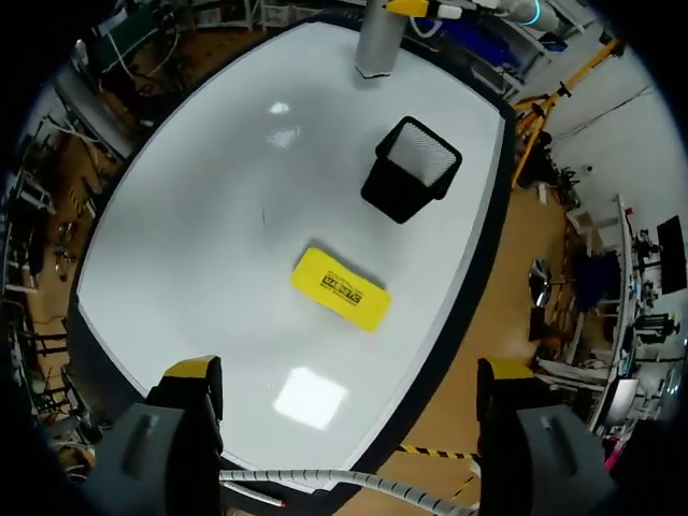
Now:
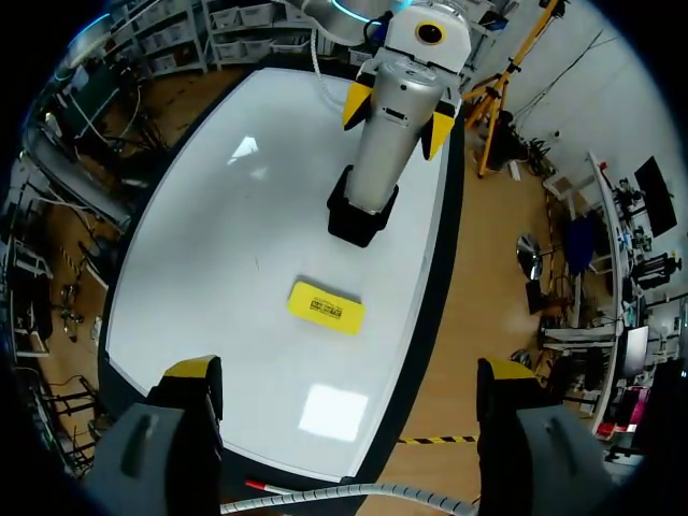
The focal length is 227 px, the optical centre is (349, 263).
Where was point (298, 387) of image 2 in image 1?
[285, 381]
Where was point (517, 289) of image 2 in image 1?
[522, 313]
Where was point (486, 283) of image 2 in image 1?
[494, 299]
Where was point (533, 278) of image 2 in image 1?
[539, 305]
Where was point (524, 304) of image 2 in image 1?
[525, 329]
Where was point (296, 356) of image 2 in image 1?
[290, 342]
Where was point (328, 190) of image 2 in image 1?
[368, 150]
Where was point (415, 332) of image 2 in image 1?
[438, 338]
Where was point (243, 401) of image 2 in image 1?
hidden
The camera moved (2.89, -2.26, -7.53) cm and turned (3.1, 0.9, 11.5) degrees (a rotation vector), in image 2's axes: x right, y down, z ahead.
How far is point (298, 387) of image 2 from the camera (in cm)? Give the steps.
Match in image 1: (285, 381)
Lens distortion: too large to triangulate
Estimated depth ≈ 31.2 cm
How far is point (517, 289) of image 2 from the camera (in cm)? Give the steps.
Match in image 1: (522, 313)
Lens distortion: too large to triangulate
Estimated depth ≈ 129.2 cm
